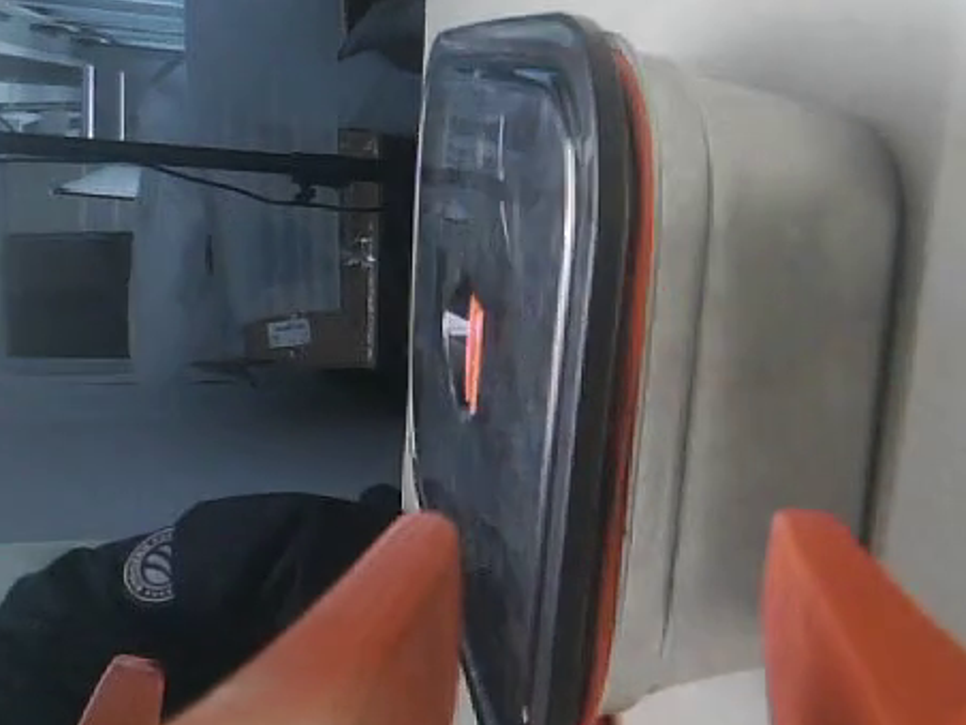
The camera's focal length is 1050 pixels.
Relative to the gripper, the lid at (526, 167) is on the left.
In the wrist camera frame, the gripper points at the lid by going up.
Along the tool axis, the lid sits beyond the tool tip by 10.6 centimeters.
